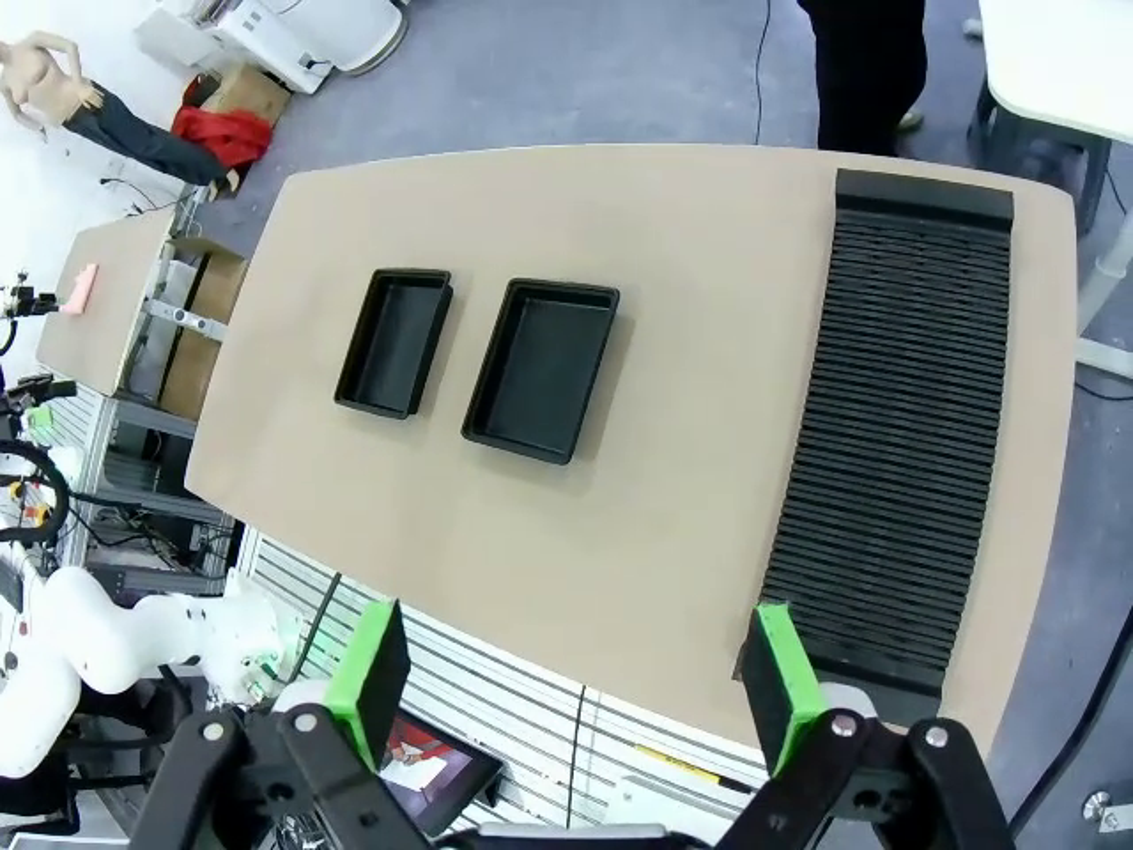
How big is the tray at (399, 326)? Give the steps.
True size ≈ 19.0 cm
Edges: (373, 410), (416, 270)
Apparent size = √((416 - 373)² + (410 - 270)²) = 146 px
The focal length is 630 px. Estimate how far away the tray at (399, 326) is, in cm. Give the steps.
Distance = focal length · true size / apparent size = 630 · 19.0 / 146 = 82.0 cm
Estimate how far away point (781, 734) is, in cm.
10.2
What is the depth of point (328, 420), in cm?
83.3
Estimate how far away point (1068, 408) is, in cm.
44.1
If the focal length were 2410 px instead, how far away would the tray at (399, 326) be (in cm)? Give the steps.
Distance = focal length · true size / apparent size = 2410 · 19.0 / 146 = 313.6 cm
